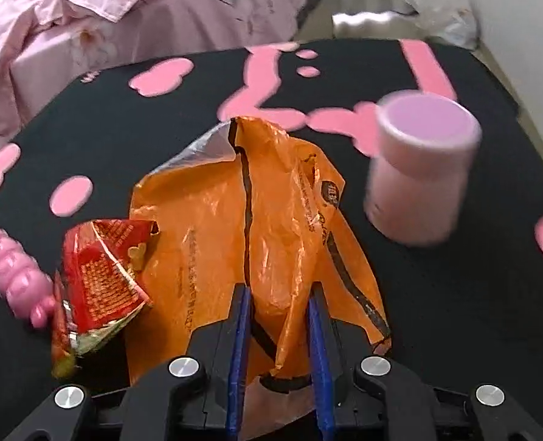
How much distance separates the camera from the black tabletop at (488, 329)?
Roughly 151mm.
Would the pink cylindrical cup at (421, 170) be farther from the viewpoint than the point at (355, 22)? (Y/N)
N.
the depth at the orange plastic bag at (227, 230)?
Roughly 154mm.
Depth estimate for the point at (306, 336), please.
Roughly 105mm.
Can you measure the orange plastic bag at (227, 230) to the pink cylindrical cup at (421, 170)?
Roughly 90mm.
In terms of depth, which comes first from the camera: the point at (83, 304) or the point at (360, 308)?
The point at (360, 308).
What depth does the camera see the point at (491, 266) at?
Roughly 174mm.
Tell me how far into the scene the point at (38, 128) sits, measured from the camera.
Roughly 365mm.
